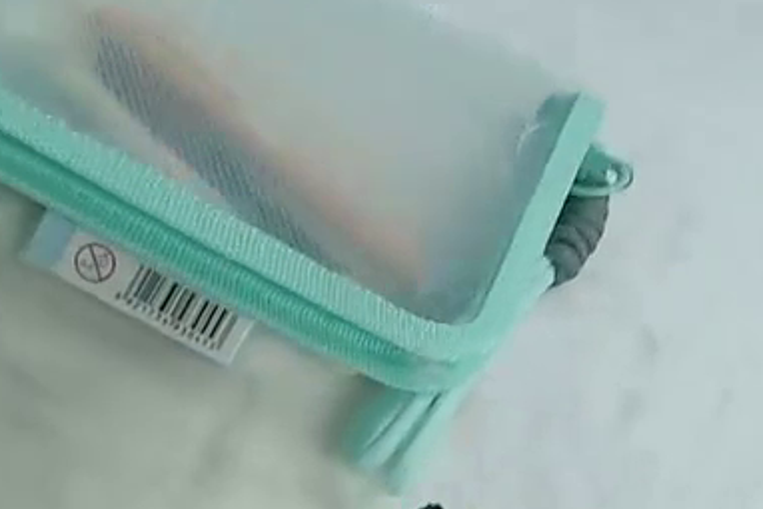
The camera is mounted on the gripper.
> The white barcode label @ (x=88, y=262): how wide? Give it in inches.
0.5 inches
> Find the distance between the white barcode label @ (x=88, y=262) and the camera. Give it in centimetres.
23.9 centimetres
